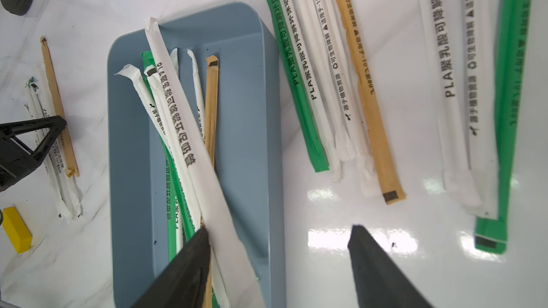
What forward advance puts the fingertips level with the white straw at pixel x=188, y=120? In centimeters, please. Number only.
3.8
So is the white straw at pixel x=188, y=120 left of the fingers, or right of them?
left
